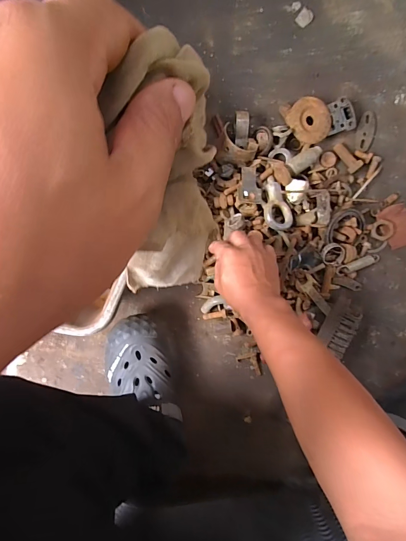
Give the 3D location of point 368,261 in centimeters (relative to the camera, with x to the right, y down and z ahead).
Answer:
(27.8, -1.5, 54.7)

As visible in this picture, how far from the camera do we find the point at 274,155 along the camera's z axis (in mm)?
533

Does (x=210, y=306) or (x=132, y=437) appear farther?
(x=210, y=306)

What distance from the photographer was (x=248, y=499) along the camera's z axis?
45.6cm

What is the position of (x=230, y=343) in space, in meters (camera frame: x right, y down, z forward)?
(0.048, 0.126, 0.563)

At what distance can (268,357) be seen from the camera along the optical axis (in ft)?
1.15

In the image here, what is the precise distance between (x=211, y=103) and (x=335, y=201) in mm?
258

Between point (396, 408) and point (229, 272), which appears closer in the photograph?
point (229, 272)

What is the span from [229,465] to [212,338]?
215 mm

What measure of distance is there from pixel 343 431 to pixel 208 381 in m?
0.33

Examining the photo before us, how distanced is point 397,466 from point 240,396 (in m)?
0.36

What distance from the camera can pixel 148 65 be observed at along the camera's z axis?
0.388 feet

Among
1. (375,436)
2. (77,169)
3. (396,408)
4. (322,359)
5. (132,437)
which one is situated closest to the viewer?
(77,169)

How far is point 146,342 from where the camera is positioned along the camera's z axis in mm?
502

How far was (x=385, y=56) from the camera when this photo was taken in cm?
52.6

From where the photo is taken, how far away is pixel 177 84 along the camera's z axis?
0.12 metres

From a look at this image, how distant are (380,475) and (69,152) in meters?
0.28

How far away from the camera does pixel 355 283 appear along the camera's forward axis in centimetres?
55.5

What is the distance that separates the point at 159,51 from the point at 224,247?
0.32 m

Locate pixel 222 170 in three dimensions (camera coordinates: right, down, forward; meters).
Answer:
(0.030, -0.157, 0.511)

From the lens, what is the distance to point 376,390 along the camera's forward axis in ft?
1.80

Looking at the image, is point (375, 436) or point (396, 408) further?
point (396, 408)

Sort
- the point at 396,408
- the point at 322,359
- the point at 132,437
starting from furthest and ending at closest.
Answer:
the point at 396,408, the point at 132,437, the point at 322,359
